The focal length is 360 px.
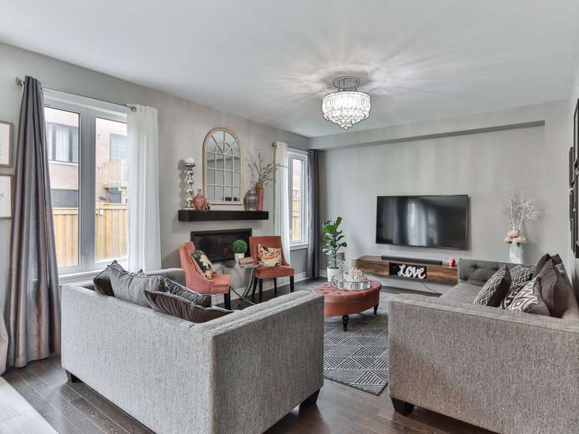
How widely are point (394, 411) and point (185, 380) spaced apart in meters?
1.36

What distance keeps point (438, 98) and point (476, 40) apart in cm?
148

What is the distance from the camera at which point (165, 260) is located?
4.25 m

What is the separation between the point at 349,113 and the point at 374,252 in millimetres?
3153

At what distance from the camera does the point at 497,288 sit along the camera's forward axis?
2.37 m

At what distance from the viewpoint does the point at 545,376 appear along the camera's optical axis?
169 centimetres

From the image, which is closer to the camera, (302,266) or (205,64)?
(205,64)

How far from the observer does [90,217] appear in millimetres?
3601

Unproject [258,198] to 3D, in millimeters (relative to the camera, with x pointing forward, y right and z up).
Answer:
(5436, -465, 280)

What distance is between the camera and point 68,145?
3464mm

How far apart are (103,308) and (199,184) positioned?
265 cm

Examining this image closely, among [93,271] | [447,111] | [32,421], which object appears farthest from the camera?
[447,111]

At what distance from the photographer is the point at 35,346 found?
3.03 meters

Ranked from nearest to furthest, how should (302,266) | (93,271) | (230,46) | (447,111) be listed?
(230,46) → (93,271) → (447,111) → (302,266)

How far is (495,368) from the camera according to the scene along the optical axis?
71.2 inches

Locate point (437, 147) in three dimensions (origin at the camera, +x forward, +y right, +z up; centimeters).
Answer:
(551, 229, 108)

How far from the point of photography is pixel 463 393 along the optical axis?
1916 mm

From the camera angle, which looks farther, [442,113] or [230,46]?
[442,113]

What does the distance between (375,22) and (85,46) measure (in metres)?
2.36

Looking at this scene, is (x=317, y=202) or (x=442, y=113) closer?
(x=442, y=113)

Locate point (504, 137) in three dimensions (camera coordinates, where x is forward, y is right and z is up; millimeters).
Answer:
(4975, 3001, 1108)

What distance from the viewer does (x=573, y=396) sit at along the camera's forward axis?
64.3 inches

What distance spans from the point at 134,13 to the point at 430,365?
9.72ft
